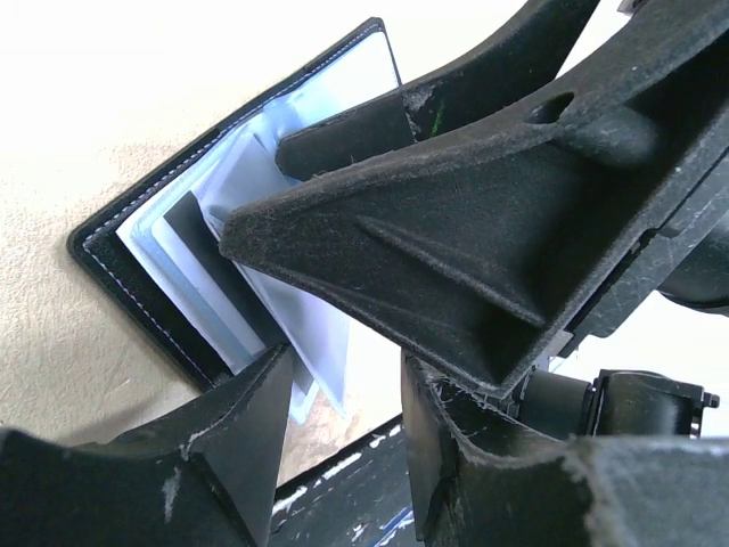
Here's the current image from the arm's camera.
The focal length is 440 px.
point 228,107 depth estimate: 0.15 m.
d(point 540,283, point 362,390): 0.15 m.
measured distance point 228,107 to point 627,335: 0.65 m.
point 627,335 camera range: 0.63 m.
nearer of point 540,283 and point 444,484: Point 444,484.
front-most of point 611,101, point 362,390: Point 611,101.
